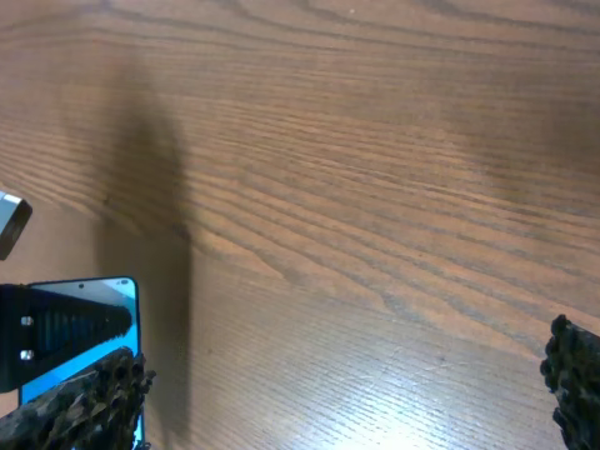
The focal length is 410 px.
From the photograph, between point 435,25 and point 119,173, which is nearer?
point 435,25

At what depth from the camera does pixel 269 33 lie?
36.6cm

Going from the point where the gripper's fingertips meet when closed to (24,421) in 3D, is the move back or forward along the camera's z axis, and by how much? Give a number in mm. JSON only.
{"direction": "back", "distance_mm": 27}

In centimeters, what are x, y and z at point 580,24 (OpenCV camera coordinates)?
(18.1, -12.9, 24.6)

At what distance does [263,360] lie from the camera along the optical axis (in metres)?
0.31

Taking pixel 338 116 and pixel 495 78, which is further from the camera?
pixel 338 116

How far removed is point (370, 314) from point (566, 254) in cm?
12.9

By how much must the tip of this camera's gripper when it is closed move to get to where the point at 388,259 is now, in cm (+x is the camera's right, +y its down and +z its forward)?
(5.5, -1.0, 18.6)

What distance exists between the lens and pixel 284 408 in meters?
0.30

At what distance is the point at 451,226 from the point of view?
0.865 feet

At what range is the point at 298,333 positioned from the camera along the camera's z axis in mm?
303

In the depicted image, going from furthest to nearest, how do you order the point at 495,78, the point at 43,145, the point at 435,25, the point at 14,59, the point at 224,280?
the point at 14,59
the point at 43,145
the point at 224,280
the point at 435,25
the point at 495,78

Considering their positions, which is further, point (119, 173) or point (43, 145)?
point (43, 145)

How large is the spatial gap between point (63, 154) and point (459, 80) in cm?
43.2

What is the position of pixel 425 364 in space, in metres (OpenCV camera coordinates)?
(0.081, 0.090, 0.257)

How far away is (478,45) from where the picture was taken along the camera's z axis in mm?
276

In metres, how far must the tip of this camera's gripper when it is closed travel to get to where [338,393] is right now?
0.20

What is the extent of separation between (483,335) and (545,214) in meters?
0.08

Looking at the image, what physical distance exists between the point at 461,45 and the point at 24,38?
0.58 metres

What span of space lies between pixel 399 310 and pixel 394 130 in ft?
0.42

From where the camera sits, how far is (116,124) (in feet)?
1.46

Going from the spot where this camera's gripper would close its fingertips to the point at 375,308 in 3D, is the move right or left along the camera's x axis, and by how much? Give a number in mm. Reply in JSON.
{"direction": "right", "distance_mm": 46}

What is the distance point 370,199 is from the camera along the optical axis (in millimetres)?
294

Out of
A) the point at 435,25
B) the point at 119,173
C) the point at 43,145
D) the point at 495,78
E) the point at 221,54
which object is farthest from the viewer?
the point at 43,145

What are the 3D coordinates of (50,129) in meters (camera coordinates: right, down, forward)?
(-0.296, -0.114, 0.500)

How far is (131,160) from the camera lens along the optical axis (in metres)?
0.42

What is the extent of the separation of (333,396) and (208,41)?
34.1 cm
